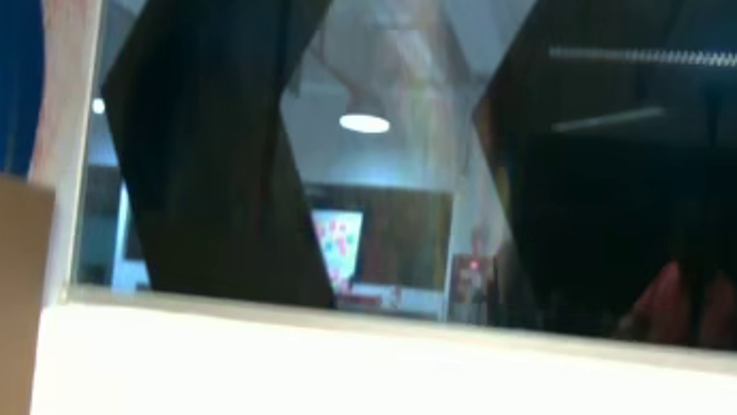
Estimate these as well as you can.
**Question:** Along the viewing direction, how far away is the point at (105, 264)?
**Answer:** Approximately 79.6 cm

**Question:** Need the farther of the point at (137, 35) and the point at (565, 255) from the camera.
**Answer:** The point at (137, 35)

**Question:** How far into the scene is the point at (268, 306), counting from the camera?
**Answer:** Approximately 73.2 cm

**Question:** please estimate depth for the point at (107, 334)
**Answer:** Approximately 74.9 cm

